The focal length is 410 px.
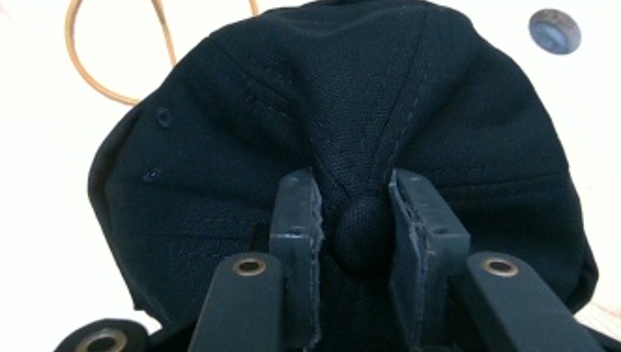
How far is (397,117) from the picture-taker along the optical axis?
116 mm

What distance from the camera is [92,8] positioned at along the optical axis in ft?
1.134

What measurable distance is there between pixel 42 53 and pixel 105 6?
64mm

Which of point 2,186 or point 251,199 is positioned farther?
point 2,186

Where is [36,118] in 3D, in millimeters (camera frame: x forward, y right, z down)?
(313, -210, -44)

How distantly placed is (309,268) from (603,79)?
1.259ft

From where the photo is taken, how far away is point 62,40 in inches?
13.20

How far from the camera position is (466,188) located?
121 millimetres

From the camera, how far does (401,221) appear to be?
9.1 centimetres

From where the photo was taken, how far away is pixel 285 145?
0.131 m

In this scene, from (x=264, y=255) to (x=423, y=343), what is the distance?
3.7 centimetres

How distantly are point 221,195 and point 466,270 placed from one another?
90 mm

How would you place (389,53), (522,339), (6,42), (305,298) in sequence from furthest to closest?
(6,42), (389,53), (305,298), (522,339)

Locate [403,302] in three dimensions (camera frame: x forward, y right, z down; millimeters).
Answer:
(88, 20, 27)

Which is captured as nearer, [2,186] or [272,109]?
[272,109]

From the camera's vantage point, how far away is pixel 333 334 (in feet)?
0.345

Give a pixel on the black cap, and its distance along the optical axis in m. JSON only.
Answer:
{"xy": [343, 111], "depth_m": 0.115}

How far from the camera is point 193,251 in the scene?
0.432 feet
